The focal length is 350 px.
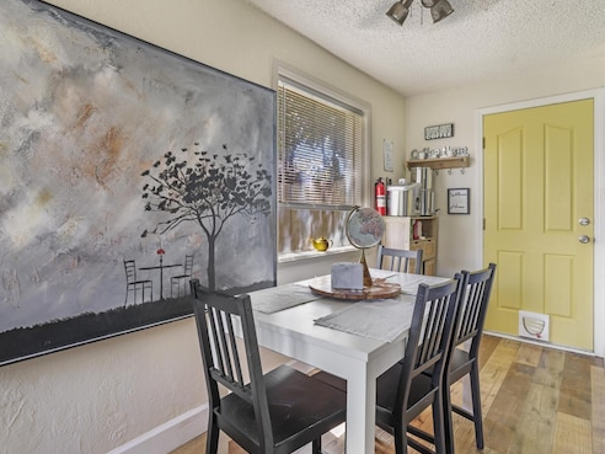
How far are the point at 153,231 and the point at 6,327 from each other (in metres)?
0.63

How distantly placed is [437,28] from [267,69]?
1232 mm

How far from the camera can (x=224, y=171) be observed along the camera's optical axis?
1996 millimetres

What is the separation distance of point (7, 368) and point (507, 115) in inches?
155

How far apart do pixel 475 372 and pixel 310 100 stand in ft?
7.08

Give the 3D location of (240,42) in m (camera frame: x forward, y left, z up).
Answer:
(2.14, 0.38, 1.13)

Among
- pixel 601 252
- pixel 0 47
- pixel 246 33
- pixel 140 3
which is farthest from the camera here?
pixel 601 252

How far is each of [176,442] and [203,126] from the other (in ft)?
5.42

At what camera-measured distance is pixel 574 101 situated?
295cm

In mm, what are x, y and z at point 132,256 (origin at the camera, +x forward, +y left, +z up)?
(1634, 777, -134)

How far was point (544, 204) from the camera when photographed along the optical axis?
311 centimetres

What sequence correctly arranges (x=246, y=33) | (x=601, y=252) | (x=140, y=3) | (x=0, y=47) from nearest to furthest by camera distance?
(x=0, y=47) → (x=140, y=3) → (x=246, y=33) → (x=601, y=252)

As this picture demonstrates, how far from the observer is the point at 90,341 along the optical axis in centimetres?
151

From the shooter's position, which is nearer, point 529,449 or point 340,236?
point 529,449

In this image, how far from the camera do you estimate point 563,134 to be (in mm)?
3002

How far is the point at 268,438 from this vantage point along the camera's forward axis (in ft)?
3.65

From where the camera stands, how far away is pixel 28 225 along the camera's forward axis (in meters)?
1.33

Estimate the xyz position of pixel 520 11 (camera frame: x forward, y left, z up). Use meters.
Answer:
(2.18, -1.39, 1.37)

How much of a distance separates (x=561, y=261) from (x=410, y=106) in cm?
215

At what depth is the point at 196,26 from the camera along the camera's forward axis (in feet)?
6.30

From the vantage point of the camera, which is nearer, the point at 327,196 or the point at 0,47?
the point at 0,47

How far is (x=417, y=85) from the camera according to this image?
3.54 meters

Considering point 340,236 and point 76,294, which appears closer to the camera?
point 76,294
